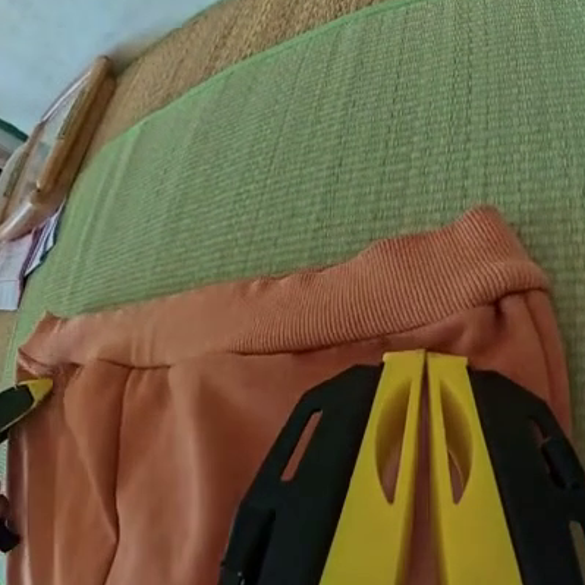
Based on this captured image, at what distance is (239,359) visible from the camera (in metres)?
0.219

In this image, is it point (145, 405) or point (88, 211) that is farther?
point (88, 211)

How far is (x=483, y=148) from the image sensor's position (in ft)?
0.717

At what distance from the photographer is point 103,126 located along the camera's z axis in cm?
71.4

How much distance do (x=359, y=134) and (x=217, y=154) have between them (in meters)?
0.164

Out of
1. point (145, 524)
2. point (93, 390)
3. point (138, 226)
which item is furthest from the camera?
point (138, 226)

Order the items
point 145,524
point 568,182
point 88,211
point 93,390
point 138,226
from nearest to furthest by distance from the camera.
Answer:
point 568,182 → point 145,524 → point 93,390 → point 138,226 → point 88,211

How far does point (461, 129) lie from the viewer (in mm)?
234

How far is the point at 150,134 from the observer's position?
21.15 inches

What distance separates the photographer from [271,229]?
30.6 centimetres

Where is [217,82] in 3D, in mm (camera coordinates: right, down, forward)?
(-99, -245, 469)

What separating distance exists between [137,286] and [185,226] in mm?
80

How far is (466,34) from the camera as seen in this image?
0.265 meters

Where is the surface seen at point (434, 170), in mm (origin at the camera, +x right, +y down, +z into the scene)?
(81, -76, 235)

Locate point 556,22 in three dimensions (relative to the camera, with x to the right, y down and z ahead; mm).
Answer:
(165, -203, 220)

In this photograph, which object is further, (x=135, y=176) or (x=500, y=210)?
(x=135, y=176)

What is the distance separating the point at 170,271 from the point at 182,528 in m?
0.229

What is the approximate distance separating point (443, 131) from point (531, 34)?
4.14 inches

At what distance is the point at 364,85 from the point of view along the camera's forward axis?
1.008 feet

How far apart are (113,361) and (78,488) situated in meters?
0.109

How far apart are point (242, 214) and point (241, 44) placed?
0.290 metres

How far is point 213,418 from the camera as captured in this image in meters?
0.210
